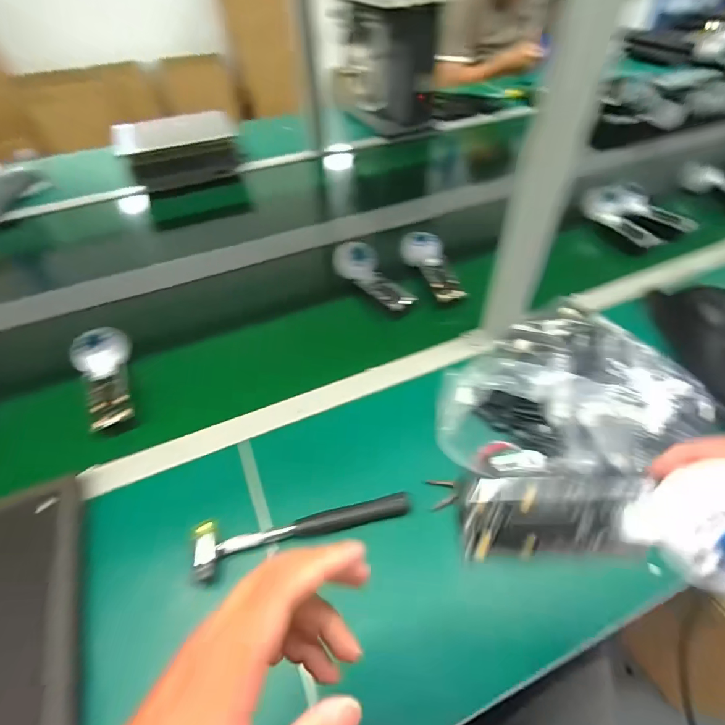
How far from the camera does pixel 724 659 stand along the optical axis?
776 millimetres

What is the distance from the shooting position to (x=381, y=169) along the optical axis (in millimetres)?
1325

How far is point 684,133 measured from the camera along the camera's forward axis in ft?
3.95

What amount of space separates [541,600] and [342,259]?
581 mm

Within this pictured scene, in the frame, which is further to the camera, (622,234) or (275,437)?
(622,234)

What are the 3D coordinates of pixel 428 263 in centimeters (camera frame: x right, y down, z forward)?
(11.7, -17.6, 70.8)

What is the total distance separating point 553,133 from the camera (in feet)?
4.41

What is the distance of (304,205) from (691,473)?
1374 mm

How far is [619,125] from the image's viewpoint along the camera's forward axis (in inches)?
47.95

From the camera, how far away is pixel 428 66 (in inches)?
45.15

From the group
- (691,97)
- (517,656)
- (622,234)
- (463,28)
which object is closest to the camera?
(517,656)

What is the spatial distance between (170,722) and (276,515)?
298mm

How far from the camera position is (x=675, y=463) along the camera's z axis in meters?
0.24

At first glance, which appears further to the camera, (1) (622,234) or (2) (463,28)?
(2) (463,28)

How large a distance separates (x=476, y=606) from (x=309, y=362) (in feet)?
1.35

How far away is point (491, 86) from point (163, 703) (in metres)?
1.76

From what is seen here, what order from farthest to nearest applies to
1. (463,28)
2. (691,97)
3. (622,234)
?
1. (463,28)
2. (691,97)
3. (622,234)

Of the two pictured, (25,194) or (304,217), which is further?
(304,217)

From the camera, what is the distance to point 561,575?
0.49 meters

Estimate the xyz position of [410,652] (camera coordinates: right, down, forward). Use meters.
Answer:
(0.064, 0.381, 0.523)

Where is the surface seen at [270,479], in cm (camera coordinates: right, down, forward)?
(-11.6, 14.7, 50.0)

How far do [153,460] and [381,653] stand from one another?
389 millimetres

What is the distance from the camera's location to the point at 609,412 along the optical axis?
51.1 cm
